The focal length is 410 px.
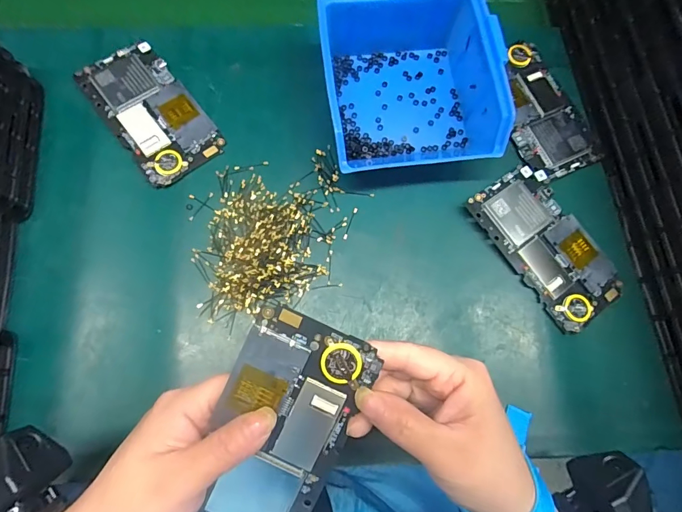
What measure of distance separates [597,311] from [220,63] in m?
0.364

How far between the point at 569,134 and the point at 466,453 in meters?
0.275

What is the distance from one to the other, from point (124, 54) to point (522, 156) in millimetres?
342

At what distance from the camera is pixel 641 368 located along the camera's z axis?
30.4 centimetres

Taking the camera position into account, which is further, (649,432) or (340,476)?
(340,476)

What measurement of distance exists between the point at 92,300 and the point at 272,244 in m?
0.135

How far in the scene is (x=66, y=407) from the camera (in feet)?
0.902

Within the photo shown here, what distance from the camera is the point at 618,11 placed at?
30.9 cm

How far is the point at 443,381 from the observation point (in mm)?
208

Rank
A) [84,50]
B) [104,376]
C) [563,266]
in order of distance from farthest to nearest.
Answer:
[84,50] > [563,266] > [104,376]

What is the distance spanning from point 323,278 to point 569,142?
23.2 cm

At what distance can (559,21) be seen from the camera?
373 millimetres

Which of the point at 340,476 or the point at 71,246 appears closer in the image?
the point at 71,246

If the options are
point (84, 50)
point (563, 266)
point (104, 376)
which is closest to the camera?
point (104, 376)

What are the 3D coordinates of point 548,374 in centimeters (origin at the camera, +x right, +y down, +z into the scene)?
(15.1, 8.6, 29.6)

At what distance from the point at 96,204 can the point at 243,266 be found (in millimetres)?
126

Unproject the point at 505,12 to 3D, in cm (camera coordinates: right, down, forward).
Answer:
(15.6, -23.1, 38.8)

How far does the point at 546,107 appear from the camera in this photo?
344 mm

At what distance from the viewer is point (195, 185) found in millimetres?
320

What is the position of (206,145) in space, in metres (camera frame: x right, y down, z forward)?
(-0.108, -0.089, 0.328)

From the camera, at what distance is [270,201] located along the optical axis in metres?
0.319

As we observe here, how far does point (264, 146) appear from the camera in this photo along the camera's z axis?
0.334 m

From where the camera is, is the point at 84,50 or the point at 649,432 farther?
the point at 84,50
